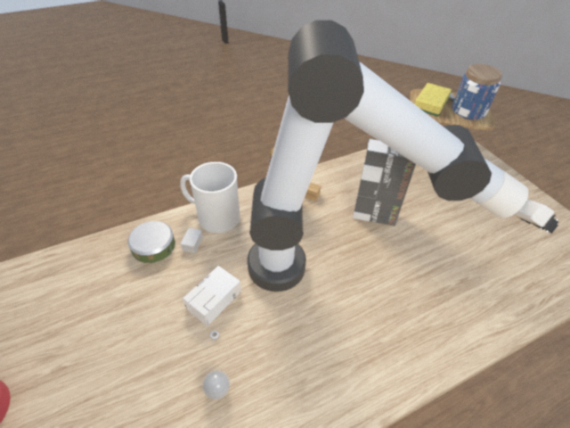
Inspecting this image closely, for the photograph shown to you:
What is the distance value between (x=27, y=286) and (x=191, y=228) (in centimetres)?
31.0

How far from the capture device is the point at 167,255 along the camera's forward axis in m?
0.758

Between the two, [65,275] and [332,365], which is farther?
[65,275]

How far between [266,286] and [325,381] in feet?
0.613

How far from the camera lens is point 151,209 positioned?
2.084 meters

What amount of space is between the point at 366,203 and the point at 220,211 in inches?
11.69

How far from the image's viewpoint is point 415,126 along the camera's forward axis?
0.517 m

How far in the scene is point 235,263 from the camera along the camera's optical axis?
75.7 cm

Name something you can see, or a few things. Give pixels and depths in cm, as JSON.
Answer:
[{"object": "ball", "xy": [215, 384], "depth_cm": 56.4}, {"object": "box", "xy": [382, 185], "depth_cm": 76.0}, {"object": "mug", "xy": [217, 203], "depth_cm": 74.8}]

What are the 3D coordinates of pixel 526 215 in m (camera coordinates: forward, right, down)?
(0.602, 0.372, 0.002)

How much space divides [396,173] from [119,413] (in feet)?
1.974

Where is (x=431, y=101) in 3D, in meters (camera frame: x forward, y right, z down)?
(0.912, 0.341, -0.262)

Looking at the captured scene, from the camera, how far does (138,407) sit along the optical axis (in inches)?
22.72

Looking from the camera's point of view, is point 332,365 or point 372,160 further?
point 372,160

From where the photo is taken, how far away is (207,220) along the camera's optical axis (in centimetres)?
78.6

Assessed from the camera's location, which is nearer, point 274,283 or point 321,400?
point 321,400

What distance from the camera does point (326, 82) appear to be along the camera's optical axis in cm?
42.3

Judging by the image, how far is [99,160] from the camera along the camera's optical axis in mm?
2347
